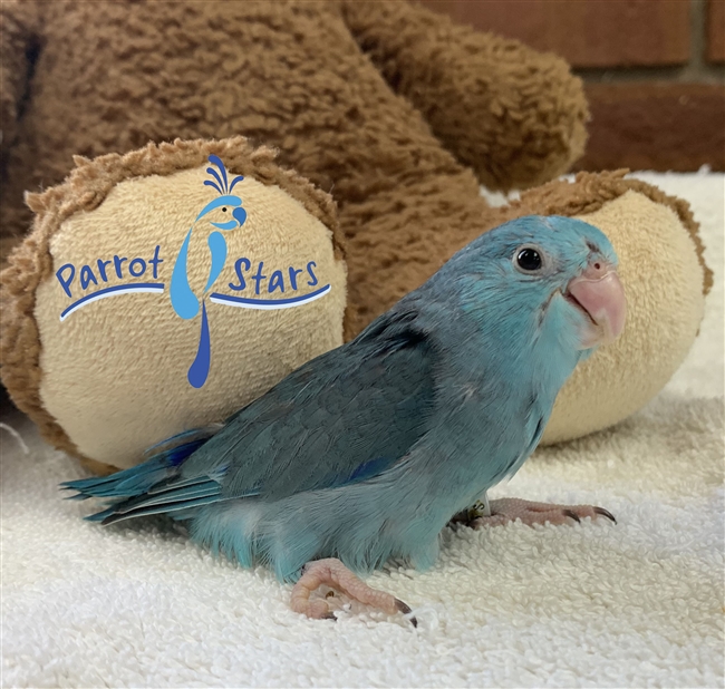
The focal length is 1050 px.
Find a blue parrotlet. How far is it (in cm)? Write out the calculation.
Position in the image: (393, 421)
Edge pixels: (94, 520), (616, 279)
Apparent size = √((616 - 94)² + (520 - 279)²) = 575 px
Physical size ≈ 11.5 cm
Depth = focal length · physical size / apparent size = 1050 · 11.5 / 575 = 21.0 cm
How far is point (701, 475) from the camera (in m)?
0.268
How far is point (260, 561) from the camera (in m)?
0.224
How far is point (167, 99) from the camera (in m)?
0.276
